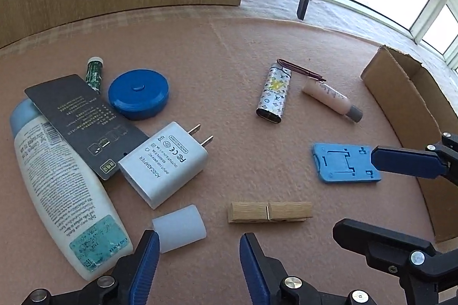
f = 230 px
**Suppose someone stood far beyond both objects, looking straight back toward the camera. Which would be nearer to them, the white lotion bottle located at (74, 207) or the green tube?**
The green tube

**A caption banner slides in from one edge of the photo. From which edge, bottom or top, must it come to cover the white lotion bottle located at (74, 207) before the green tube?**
Bottom

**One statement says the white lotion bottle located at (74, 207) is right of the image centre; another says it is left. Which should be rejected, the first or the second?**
The first

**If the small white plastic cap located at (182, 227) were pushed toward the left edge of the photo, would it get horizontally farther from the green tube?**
No

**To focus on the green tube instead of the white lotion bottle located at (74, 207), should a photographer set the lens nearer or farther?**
Farther

